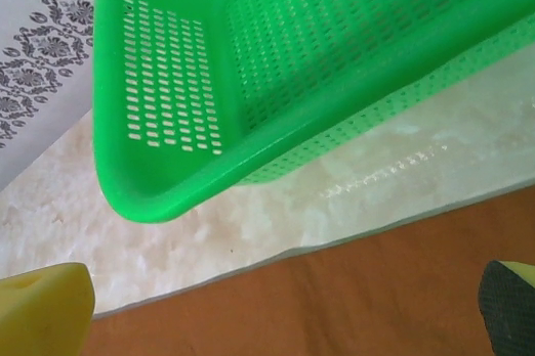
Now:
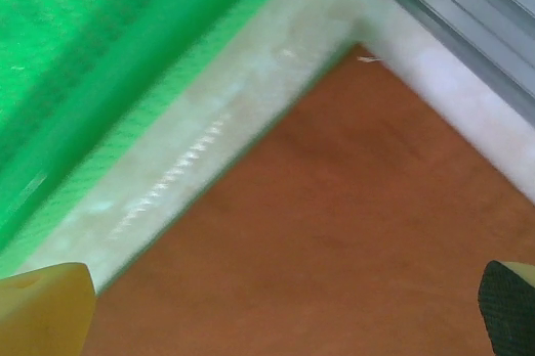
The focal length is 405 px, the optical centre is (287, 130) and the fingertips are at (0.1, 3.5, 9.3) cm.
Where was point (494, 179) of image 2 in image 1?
out of view
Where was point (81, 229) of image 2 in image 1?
[382, 144]
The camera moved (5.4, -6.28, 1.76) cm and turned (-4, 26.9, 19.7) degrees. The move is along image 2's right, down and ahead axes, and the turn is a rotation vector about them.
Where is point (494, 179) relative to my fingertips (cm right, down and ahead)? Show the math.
In image 1: out of view, so can't triangulate
Depth by eye ≈ 17.0 cm
Right of the camera = (x − centre x) × depth ÷ focal length = (494 − 287) × 17.0 ÷ 405 = 8.7 cm
Down from the camera = (y − centre y) × depth ÷ focal length = (179 − 130) × 17.0 ÷ 405 = 2.1 cm
From the fingertips = (right, down, depth) − fingertips = (8.7, 2.1, 17.0) − (0.1, 3.5, 9.3) = (8.6, -1.4, 7.7) cm
If I closed now, would that point be between the fingertips? no
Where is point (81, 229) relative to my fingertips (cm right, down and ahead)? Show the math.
In image 1: (382, 144)
Lens distortion: small
Without the rotation = (382, 144) rotated by (4, -26.9, -19.7) degrees = (186, 116)
Shift in y = 116 − 229 = -113 px
Pixels from centre = 116 − 130 = -14 px
Depth = (focal length × move down − pixels from centre × move ahead) ÷ shift = (405 × (-6.28) − (-14) × 1.76) ÷ (-113) = (-2543.4 − (-24.64)) ÷ (-113) = -2518.76 ÷ (-113) = 22.3 cm
Right of the camera ≈ -11.5 cm
Down from the camera ≈ 5.5 cm
From the fingertips = (right, down, depth) − fingertips = (-11.5, 5.5, 22.3) − (0.1, 3.5, 9.3) = (-11.6, 2.0, 13.0) cm
If I closed now, would that point be between the fingertips? no
